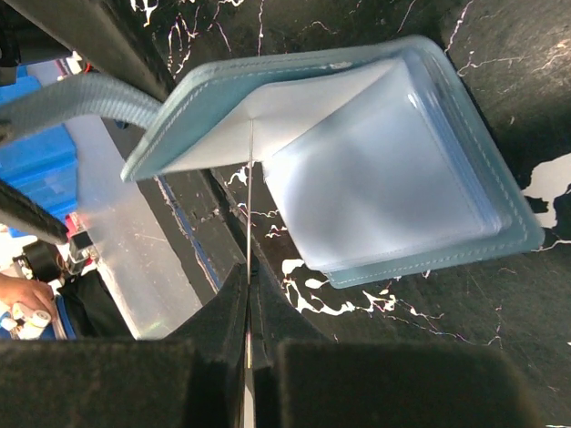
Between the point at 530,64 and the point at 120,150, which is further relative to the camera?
the point at 120,150

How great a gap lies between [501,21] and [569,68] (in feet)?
0.074

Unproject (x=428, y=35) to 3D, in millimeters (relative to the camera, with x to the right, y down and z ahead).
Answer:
(47, -59, 134)

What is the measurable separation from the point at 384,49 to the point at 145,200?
0.323 meters

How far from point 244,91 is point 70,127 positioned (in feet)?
1.575

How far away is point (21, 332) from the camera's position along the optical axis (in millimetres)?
755

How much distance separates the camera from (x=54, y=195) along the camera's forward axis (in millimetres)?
577

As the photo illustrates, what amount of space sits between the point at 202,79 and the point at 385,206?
0.295 ft

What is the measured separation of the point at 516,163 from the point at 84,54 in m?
0.142

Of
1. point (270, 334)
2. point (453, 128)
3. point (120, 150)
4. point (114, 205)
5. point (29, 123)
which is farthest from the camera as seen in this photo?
point (114, 205)

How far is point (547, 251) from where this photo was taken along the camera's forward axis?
0.134m

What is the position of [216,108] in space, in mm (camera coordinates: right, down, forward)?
(-20, -29, 110)

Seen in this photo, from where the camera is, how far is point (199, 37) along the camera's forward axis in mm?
223

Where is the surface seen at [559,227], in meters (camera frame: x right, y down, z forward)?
(0.085, 0.004, 0.129)

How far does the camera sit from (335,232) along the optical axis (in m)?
0.180

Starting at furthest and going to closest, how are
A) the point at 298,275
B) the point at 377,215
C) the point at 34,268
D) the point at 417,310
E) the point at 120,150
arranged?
1. the point at 34,268
2. the point at 120,150
3. the point at 298,275
4. the point at 417,310
5. the point at 377,215

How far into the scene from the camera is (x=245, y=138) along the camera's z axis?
0.148 m

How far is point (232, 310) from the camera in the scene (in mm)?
94

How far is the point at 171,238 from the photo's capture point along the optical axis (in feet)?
1.242

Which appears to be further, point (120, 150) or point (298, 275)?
point (120, 150)

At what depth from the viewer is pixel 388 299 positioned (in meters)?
0.197

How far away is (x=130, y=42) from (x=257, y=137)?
5.8 centimetres

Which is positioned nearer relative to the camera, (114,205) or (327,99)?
(327,99)
